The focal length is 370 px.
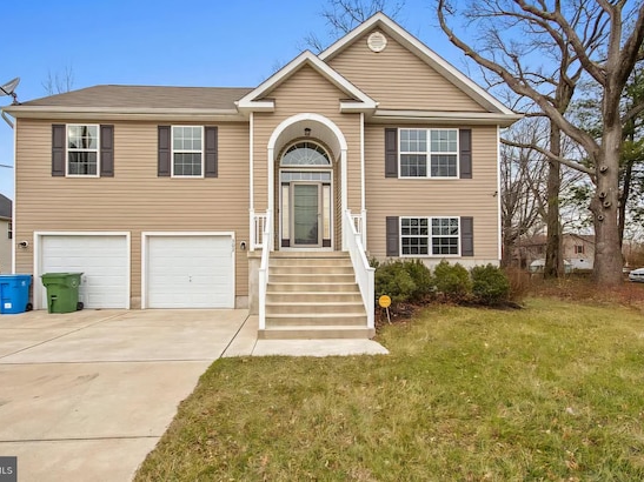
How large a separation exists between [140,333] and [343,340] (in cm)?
374

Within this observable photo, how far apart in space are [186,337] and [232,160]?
534 centimetres

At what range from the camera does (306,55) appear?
9056 mm

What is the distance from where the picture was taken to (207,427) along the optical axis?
3.07 meters

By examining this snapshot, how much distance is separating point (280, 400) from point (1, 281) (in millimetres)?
9172

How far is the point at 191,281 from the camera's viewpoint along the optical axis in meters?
9.91

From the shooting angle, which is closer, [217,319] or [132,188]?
[217,319]

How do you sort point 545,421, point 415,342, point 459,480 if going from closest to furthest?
point 459,480
point 545,421
point 415,342

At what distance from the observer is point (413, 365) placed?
184 inches

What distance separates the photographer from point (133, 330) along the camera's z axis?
689 centimetres

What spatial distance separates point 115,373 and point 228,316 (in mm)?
4080

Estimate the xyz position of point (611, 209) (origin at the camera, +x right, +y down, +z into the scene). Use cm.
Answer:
(985, -106, 1262)

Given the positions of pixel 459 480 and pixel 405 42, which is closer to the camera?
pixel 459 480

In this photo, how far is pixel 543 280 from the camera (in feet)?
52.3

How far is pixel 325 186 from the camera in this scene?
33.9 feet

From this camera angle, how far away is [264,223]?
29.4 feet

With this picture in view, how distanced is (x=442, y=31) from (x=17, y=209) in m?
15.7

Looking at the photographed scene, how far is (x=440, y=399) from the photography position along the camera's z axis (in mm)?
3659

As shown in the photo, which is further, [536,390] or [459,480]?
[536,390]

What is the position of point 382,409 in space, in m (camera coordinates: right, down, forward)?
(0.56, 1.57, 3.41)

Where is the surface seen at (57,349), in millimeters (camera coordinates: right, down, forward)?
(-4042, 1660, 5511)

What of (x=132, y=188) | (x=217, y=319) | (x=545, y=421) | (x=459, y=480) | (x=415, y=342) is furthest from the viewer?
(x=132, y=188)

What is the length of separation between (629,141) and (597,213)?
5158mm
